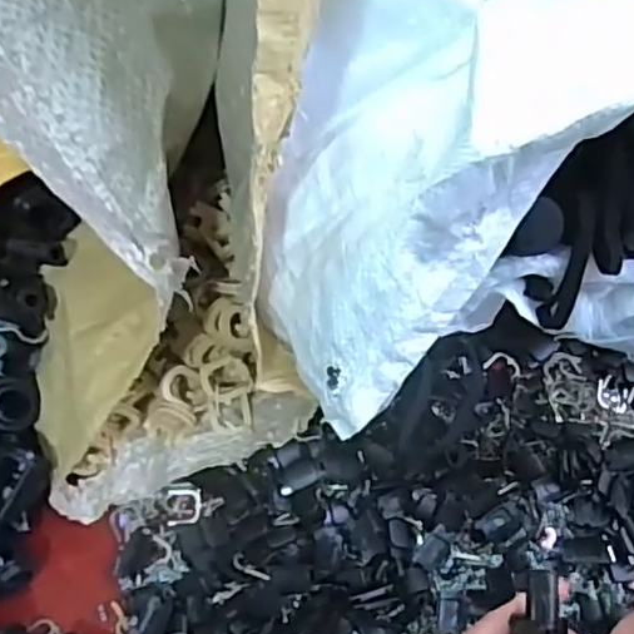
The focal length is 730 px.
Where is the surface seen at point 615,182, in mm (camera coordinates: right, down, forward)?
(163, -71, 393)

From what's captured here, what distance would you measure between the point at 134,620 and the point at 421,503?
0.156 m

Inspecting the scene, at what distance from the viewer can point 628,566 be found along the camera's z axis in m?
0.330

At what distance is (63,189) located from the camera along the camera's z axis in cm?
30.7

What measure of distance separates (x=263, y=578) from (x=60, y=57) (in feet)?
0.773

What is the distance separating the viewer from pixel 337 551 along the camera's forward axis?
0.362 meters

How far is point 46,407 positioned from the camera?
409 millimetres

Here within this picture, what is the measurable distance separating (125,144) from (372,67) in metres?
0.134

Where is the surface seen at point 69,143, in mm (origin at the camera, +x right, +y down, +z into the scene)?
(-89, -61, 321)

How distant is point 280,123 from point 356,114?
0.089 metres

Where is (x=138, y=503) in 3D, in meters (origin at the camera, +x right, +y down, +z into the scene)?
(-0.091, 0.101, 0.401)

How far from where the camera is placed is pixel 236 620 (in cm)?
35.0

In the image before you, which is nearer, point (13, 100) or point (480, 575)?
point (13, 100)

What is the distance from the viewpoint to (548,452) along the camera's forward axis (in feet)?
1.190

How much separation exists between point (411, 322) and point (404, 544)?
113 millimetres

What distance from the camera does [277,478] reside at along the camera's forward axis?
0.389m

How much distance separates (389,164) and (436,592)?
0.670 ft

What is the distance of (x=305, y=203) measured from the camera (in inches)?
14.54

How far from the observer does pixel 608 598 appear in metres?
0.333
